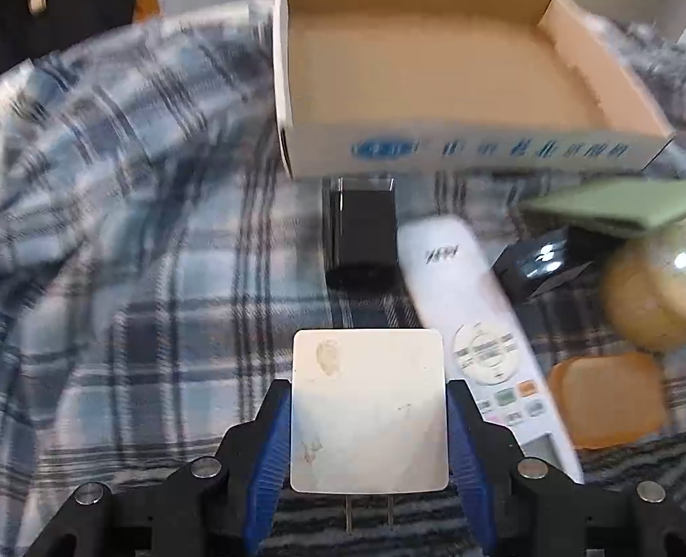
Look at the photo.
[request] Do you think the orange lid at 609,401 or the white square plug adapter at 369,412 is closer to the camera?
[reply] the white square plug adapter
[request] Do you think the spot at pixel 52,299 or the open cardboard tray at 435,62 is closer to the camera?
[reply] the spot at pixel 52,299
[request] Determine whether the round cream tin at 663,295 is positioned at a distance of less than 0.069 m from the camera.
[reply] no
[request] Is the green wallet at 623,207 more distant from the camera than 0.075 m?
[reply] yes
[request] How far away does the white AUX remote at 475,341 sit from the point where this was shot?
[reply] ~0.161 m
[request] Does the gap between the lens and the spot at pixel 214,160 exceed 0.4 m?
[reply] no
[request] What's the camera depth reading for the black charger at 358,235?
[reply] ~0.169 m
